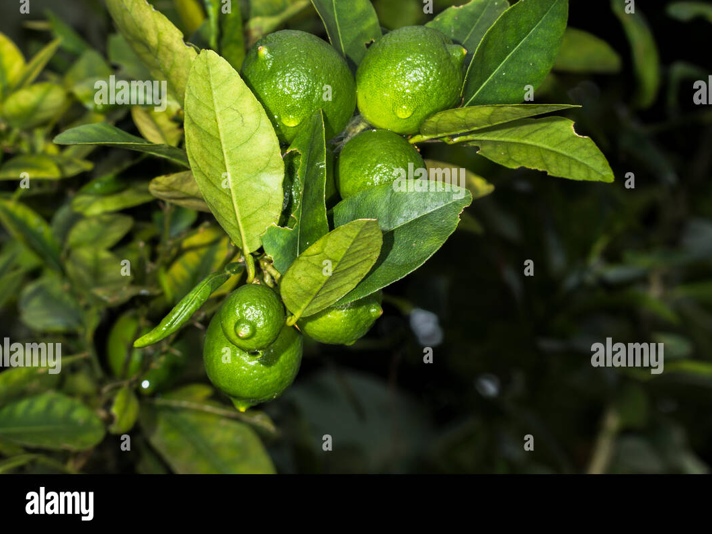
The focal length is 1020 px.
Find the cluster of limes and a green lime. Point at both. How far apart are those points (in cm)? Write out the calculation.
Cluster of limes: at (359, 165), depth ≈ 39.2 cm
Green lime: at (300, 82), depth ≈ 39.2 cm
Difference in the image plane ≈ 3.9 cm
Depth difference = 39.2 − 39.2 = 0.0 cm
Total distance = √(difference in the image plane² + depth difference²) = √(3.9² + 0.0²) = 3.9 cm
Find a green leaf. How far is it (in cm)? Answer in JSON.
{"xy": [232, 150], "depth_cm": 37.8}
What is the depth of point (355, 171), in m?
0.39
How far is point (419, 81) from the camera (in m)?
0.39
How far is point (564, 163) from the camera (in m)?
0.39
